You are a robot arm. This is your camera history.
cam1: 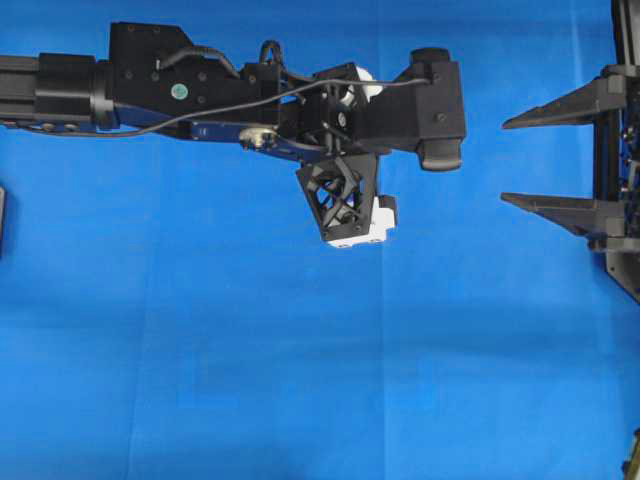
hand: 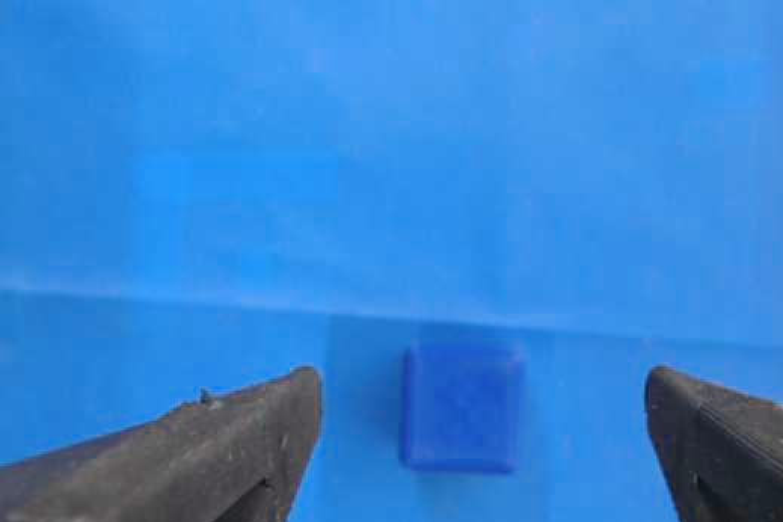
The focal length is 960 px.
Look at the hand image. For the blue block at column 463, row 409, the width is 1.4 inches.
